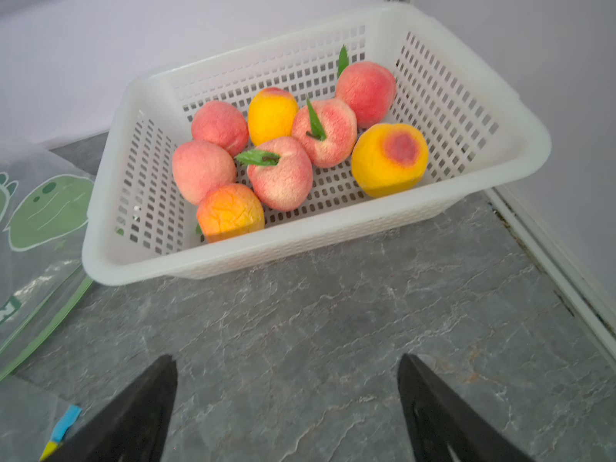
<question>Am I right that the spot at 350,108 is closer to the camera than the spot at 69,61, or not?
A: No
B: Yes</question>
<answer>B</answer>
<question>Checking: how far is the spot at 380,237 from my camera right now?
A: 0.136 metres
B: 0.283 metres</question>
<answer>B</answer>
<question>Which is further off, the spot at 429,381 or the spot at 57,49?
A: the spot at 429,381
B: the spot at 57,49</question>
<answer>B</answer>
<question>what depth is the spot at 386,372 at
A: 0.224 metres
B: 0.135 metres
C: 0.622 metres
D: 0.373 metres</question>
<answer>A</answer>
